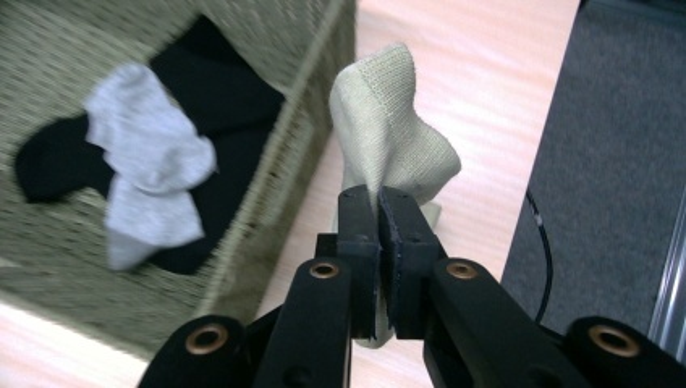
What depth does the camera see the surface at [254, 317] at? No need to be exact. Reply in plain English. The z-distance from the camera to the surface at [254, 317] is 29 cm.
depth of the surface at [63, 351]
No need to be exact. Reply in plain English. Along the camera's viewing axis, the surface at [63, 351] is 30 cm out.
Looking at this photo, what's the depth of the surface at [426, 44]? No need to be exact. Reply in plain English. From where the picture was taken, the surface at [426, 44] is about 33 cm away.
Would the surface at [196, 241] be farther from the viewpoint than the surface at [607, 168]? no
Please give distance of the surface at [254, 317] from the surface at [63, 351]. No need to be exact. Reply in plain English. distance from the surface at [254, 317] to the surface at [63, 351] is roughly 17 cm
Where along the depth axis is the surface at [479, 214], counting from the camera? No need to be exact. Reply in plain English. The surface at [479, 214] appears at a camera distance of 30 cm.
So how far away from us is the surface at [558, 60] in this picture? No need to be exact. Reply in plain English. The surface at [558, 60] is at a depth of 32 cm.
